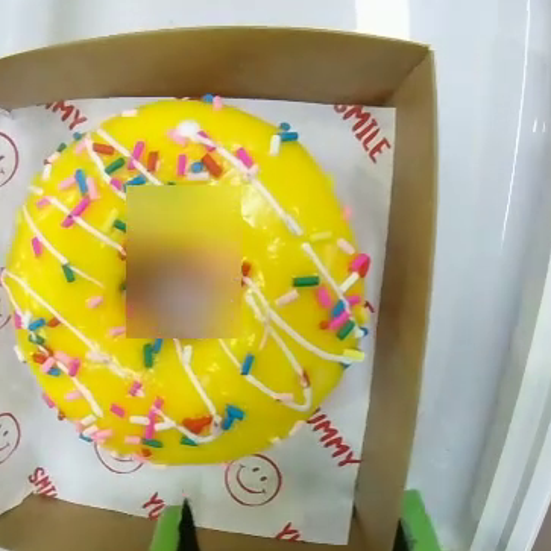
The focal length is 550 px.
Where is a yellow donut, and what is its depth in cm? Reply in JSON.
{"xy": [185, 283], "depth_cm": 12.3}
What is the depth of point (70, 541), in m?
0.158
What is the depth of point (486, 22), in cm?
11.6
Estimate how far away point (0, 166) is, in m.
0.140
